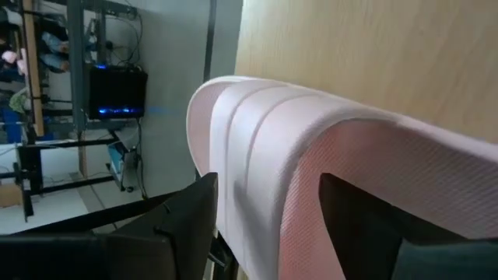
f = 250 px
1. Is the strap seen at (x=311, y=132) within a radius of 1.9 cm around the gripper fingertips?
No.
